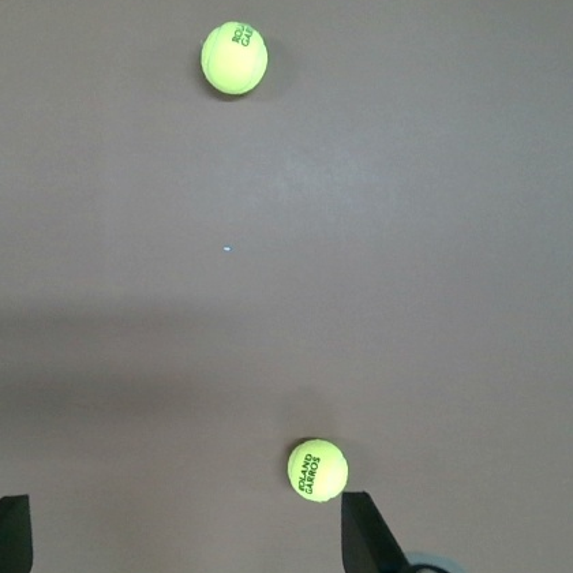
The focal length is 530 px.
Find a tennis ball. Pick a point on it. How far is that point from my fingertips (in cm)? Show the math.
Where the fingertips would meet: pixel (186, 501), depth ≈ 16.4 cm
Tennis ball: pixel (235, 51), depth ≈ 51.6 cm
Ahead = object depth - fingertip depth = 51.6 - 16.4 = 35.2 cm
Right of the fingertips ≈ 2.4 cm
Down from the fingertips ≈ -31.3 cm
Distance = √(ahead² + right² + down²) = √(35.2² + 2.4² + (-31.3)²) = 47.2 cm
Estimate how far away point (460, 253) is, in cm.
60.5
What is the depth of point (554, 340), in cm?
61.9
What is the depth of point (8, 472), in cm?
64.9
